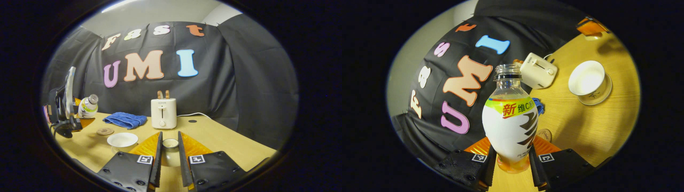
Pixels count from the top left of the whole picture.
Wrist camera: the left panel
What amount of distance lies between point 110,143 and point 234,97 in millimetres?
786

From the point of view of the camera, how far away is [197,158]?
5.8 centimetres

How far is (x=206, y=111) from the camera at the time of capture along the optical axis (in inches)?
25.40

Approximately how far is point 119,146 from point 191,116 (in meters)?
0.586

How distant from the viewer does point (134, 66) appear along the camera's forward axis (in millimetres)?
690

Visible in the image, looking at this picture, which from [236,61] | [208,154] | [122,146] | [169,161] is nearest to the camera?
[208,154]

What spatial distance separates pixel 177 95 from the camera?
678 mm

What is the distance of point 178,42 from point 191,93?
59.6 centimetres

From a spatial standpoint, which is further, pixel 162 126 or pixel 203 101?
pixel 203 101

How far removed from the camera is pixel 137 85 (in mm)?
697

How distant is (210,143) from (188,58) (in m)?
0.711

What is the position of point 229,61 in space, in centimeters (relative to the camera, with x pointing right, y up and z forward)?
(50.9, 36.1, 55.5)

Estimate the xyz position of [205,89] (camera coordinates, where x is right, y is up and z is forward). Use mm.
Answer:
(268, 73, 631)

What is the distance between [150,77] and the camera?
0.692 metres

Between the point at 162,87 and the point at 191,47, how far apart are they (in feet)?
1.653

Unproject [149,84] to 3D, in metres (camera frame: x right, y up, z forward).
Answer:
(-0.187, 0.124, 0.694)

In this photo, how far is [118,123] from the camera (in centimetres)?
40.4

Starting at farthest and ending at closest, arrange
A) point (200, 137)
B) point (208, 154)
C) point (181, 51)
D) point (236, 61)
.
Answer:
point (181, 51) → point (236, 61) → point (200, 137) → point (208, 154)

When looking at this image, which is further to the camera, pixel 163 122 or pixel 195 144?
pixel 163 122

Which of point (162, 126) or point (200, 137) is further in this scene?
point (162, 126)

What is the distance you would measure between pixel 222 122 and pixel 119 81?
1.028 m

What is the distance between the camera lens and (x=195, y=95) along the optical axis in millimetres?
649

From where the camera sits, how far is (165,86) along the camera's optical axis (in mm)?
692
